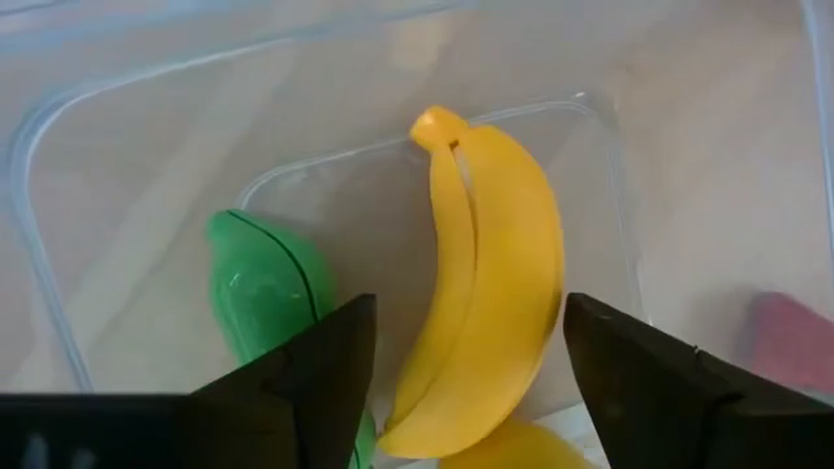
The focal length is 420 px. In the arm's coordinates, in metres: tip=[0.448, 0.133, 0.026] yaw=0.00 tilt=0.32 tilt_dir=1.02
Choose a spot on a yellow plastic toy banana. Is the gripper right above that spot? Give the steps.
Yellow plastic toy banana: at (488, 274)
Going straight down, the gripper lands at: (459, 312)
Gap right in the image ≈ 0.004 m
Gap up in the image ≈ 0.012 m
Image right, in the arm's axes = (cos(yaw), sin(yaw)) = (cos(0.00), sin(0.00)) = (1.000, 0.000)
Image up, in the arm's axes = (-sin(yaw), cos(yaw)) = (0.000, 1.000)
Move = gap right × image right + gap up × image up = 0.004 × (1.000, 0.000) + 0.012 × (0.000, 1.000) = (0.004, 0.012) m
Target = tip + move = (0.448, 0.133) + (0.004, 0.012) = (0.452, 0.145) m
Length of the move = √(0.004² + 0.012²) = 0.013 m
Lined up (within 0.02 m)? 0.013 < 0.02, so yes
